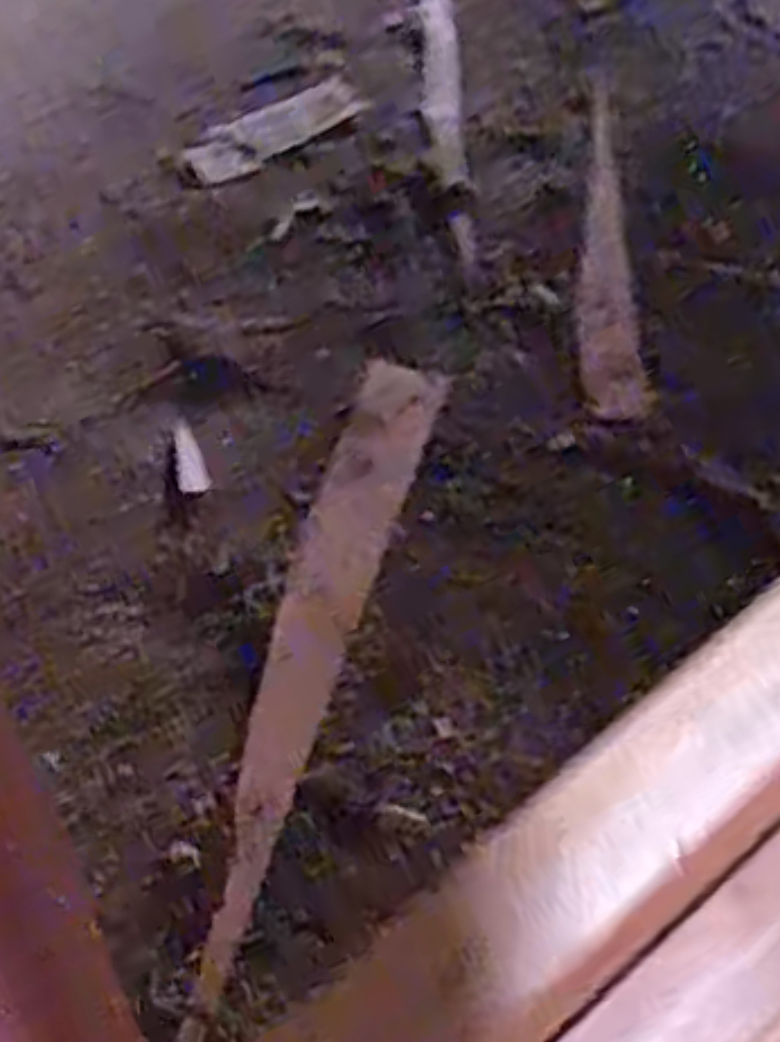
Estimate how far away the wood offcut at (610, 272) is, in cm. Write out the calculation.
Edge pixels: (591, 86), (636, 422)
True span: about 23.7 cm
Span in pixels = sqrt((636 - 591)^2 + (422 - 86)^2) = 339 px
Focal length: about 1290 px
Distance from the camera = focal length * true span / span in pixels = 1290 * 23.7 / 339 = 90.2 cm
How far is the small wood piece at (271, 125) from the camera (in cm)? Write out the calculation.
Edge pixels: (180, 174), (359, 96)
True span: about 15.2 cm
Span in pixels = sqrt((359 - 180)^2 + (174 - 96)^2) = 195 px
Distance from the camera = focal length * true span / span in pixels = 1290 * 15.2 / 195 = 100.6 cm
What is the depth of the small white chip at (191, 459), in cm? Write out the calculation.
Edge pixels: (180, 421), (198, 497)
True span: about 5.3 cm
Span in pixels = sqrt((198 - 180)^2 + (497 - 421)^2) = 78 px
Distance from the camera = focal length * true span / span in pixels = 1290 * 5.3 / 78 = 87.7 cm
